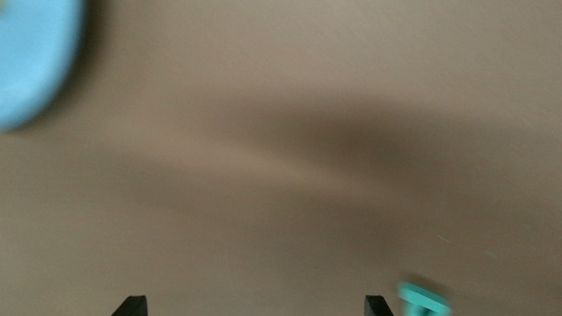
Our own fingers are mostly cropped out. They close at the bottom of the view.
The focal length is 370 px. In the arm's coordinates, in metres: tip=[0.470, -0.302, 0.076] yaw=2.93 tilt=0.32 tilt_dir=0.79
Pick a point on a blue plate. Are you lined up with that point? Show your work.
Blue plate: pixel (26, 43)
Spot straight below the gripper: (286, 214)
Error right in the image ≈ -0.161 m
Error up in the image ≈ 0.112 m
Image right, in the arm's axes = (cos(yaw), sin(yaw)) = (cos(2.93), sin(2.93)) = (-0.978, 0.210)
Image up, in the arm's axes = (-sin(yaw), cos(yaw)) = (-0.210, -0.978)
Move = error right * image right + error up * image up = -0.161 * (-0.978, 0.210) + 0.112 * (-0.210, -0.978) = (0.134, -0.143) m
New position = tip + move = (0.470, -0.302) + (0.134, -0.143) = (0.604, -0.445) m
Length of the move = sqrt(0.134^2 + (-0.143)^2) = 0.196 m
Lined up (within 0.02 m)? 0.196 >= 0.02, so no
